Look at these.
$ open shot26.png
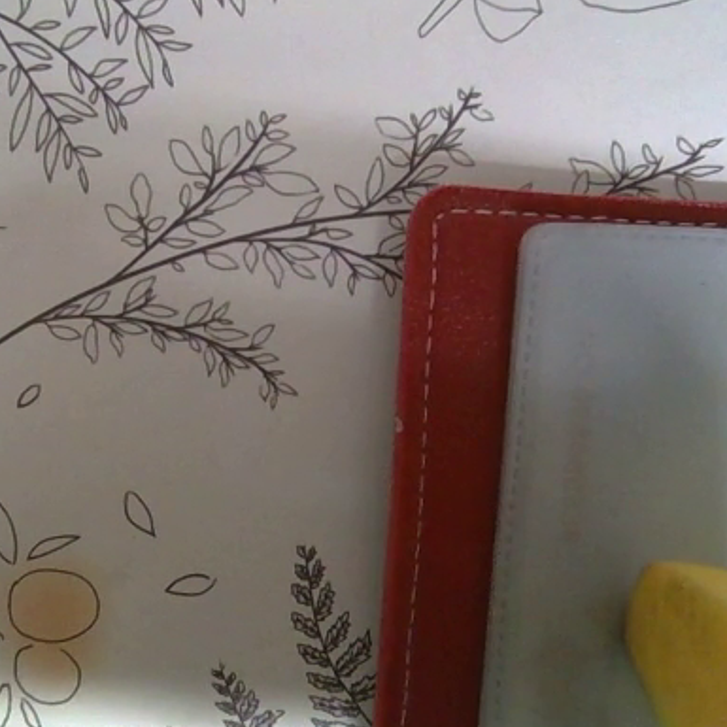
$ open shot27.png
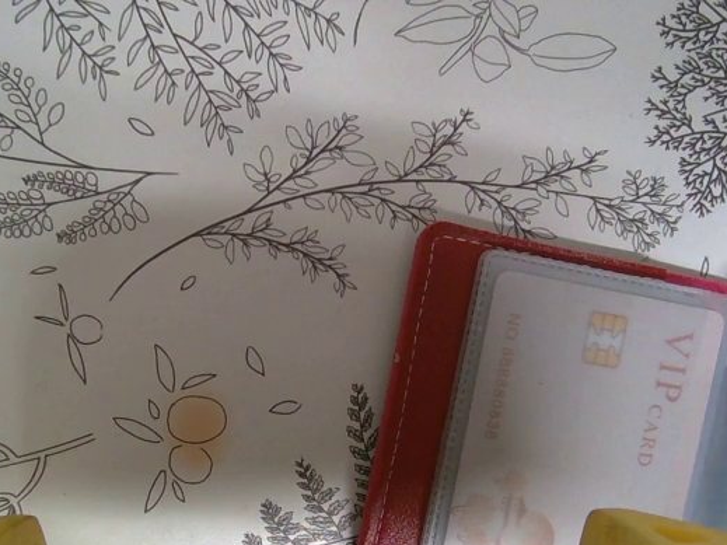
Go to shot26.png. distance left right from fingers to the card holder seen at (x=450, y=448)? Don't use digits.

right: two centimetres

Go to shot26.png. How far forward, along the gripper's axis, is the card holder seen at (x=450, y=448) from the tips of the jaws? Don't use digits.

one centimetre

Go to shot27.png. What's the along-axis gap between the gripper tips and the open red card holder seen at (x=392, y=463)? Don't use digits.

three centimetres

